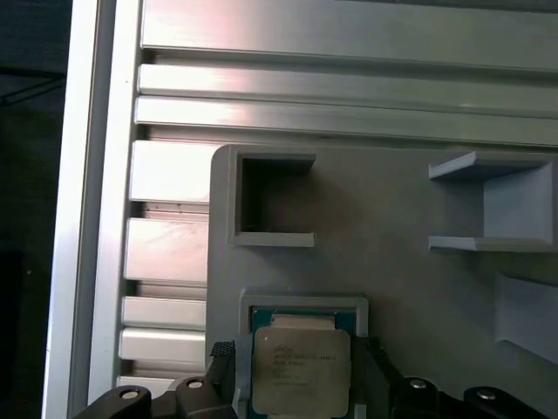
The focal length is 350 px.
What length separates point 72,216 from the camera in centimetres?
17.5

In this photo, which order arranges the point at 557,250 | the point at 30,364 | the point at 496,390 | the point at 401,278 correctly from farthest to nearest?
the point at 30,364, the point at 401,278, the point at 557,250, the point at 496,390

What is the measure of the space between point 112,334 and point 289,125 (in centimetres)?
14.0

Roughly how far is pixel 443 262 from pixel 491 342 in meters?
0.046

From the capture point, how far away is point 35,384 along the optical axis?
1002mm

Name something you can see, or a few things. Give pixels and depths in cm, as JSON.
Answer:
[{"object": "grey tray", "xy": [392, 201], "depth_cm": 17.0}, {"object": "cpu", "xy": [301, 367], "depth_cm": 15.1}]

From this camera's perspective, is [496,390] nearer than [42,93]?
Yes

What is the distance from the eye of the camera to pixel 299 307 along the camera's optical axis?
15.6cm

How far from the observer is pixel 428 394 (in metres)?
0.103

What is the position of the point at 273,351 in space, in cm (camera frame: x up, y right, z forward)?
(-6.0, -0.2, 15.1)

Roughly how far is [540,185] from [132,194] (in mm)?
182

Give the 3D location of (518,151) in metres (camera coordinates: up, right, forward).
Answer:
(0.032, 0.125, 0.178)

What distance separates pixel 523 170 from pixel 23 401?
133.1 centimetres

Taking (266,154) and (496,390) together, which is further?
(266,154)

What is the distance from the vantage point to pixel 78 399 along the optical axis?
0.174 meters

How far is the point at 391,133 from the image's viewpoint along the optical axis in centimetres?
17.8

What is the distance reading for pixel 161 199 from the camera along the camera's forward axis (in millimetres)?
177

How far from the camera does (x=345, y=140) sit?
0.178 m
